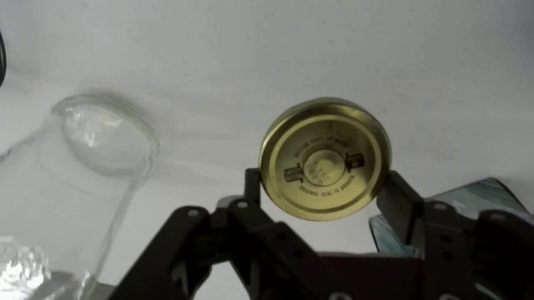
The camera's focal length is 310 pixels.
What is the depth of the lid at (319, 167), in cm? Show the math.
Actual size ≈ 6.4 cm
Opposite edges: (295, 216), (352, 103)
Apparent size = sqrt((352 - 295)^2 + (216 - 103)^2) = 127 px
Depth = focal length * actual size / apparent size = 310 * 6.4 / 127 = 15.6 cm
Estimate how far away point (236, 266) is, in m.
0.12
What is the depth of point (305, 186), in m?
0.15
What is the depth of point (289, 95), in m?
0.23
